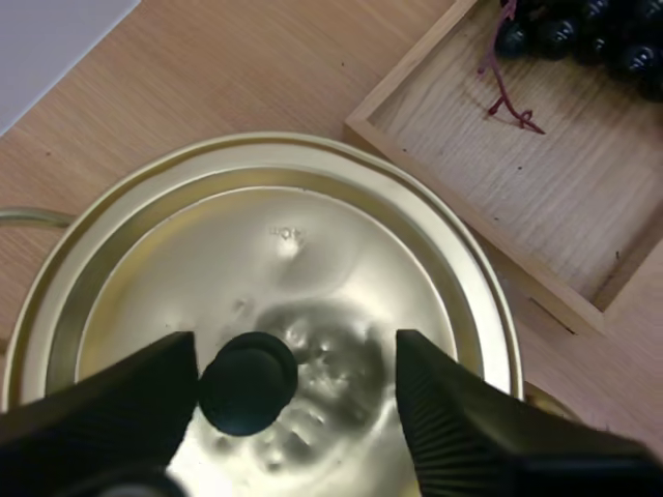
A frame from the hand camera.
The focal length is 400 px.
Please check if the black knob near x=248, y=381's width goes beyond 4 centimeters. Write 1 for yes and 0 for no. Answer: 0
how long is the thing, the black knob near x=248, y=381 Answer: Approximately 3.3 centimeters.
